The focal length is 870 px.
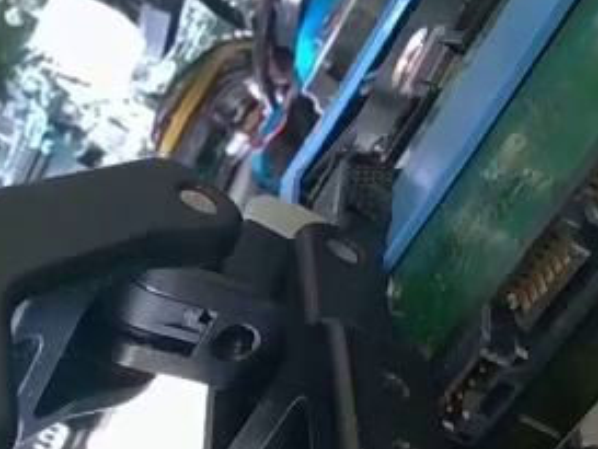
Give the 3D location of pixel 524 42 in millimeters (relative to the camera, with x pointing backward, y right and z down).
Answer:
(-120, 32, -25)

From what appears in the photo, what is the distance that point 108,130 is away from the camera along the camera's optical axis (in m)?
0.43

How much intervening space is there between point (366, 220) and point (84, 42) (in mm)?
303

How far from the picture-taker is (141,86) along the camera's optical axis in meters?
0.42

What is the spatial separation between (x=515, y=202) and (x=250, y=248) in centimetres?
3.4

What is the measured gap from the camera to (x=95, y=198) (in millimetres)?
98

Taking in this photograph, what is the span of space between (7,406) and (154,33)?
17.4cm

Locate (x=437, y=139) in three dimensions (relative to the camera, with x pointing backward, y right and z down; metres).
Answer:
(-0.137, 0.022, -0.013)

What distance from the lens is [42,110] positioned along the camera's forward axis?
42.8 centimetres

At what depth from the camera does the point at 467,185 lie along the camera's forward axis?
0.12 metres

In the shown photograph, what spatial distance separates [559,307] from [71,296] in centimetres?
5.4

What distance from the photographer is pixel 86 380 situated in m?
0.10

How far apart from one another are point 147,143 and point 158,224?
0.34 meters

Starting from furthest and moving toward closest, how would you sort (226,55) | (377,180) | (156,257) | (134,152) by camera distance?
1. (134,152)
2. (226,55)
3. (377,180)
4. (156,257)

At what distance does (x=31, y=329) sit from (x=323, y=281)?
0.109 feet

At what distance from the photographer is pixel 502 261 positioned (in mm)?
105

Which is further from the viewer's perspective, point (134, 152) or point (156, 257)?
point (134, 152)

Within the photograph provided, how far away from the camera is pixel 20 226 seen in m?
0.09

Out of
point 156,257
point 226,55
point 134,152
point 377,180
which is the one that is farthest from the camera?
point 134,152

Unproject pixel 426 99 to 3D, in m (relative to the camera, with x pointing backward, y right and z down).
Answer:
(-0.152, 0.023, -0.022)

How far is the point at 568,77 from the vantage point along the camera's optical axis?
110 millimetres

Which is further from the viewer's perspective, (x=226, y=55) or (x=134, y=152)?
(x=134, y=152)
